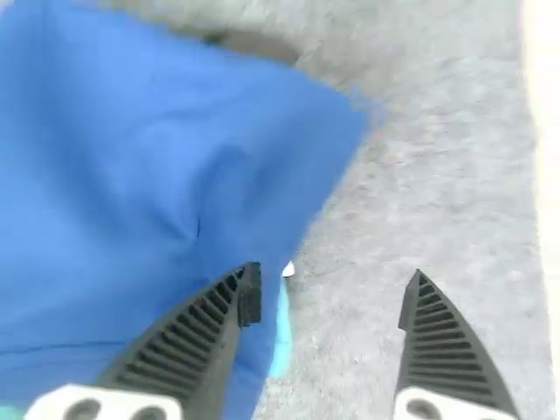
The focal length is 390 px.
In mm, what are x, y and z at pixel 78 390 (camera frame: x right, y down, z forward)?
(-39, 33, 73)

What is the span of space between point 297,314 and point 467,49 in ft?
0.701

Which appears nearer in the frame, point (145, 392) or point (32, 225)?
point (145, 392)

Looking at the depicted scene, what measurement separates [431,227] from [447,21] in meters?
0.139

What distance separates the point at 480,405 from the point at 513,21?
0.296 m

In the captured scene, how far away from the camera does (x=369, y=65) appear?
0.252 meters

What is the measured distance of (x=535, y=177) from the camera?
29.7 centimetres

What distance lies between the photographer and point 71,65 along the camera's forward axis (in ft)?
0.581

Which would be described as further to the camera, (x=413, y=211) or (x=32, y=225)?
(x=413, y=211)

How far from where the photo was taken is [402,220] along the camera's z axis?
268 mm

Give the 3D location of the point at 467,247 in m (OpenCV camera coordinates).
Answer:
(0.129, 0.026, 0.284)

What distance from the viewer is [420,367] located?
0.087 meters

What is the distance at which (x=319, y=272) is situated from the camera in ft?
0.830

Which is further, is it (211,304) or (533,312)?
(533,312)

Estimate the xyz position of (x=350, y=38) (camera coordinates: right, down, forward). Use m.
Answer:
(0.039, -0.107, 0.247)

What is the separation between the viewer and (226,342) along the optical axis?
101 mm

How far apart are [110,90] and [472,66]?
23.3 cm

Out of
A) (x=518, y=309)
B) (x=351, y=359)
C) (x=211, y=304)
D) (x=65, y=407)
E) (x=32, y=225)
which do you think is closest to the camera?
(x=65, y=407)

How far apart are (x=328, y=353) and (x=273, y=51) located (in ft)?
0.631

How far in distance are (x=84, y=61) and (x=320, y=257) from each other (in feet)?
0.546

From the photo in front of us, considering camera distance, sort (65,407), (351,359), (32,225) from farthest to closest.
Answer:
1. (351,359)
2. (32,225)
3. (65,407)

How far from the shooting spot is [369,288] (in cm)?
26.4

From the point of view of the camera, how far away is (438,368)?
86mm
